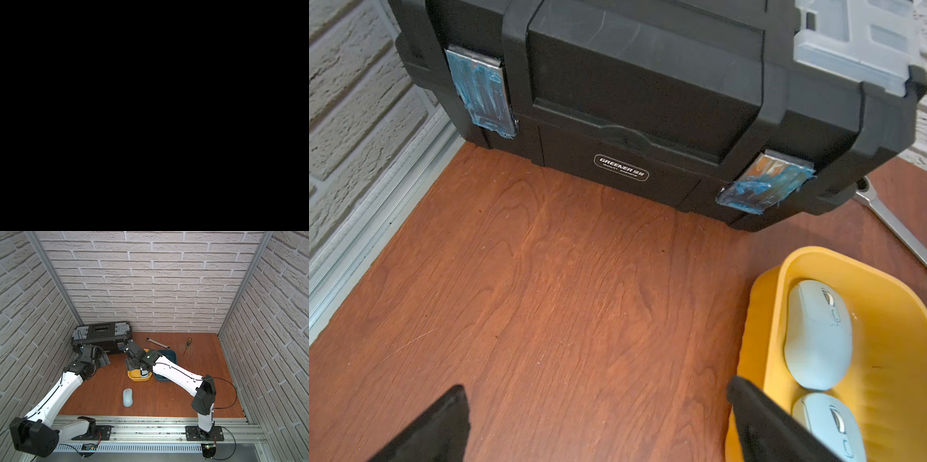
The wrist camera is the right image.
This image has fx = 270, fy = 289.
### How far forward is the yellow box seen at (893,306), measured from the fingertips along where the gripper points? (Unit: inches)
That'd be 6.3 inches.

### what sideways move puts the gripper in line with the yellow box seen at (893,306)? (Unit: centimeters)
Close to 30.5 centimeters right.

